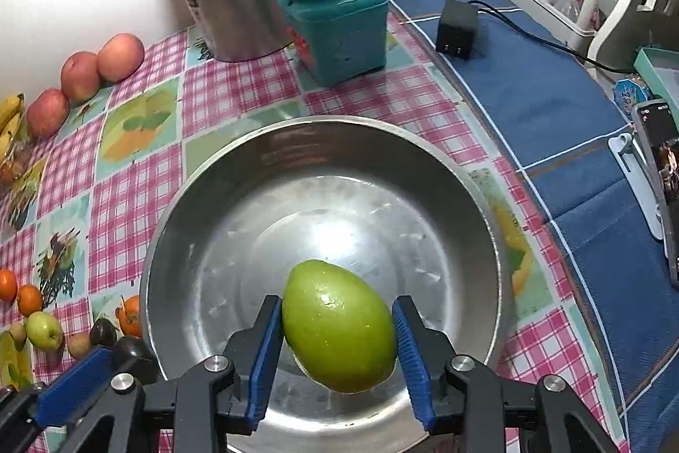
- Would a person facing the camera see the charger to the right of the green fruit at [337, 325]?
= no
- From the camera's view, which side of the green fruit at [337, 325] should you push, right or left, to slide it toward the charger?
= left
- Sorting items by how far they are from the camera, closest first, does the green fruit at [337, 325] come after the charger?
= no
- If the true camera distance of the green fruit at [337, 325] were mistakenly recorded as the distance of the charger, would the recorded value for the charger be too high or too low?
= too low
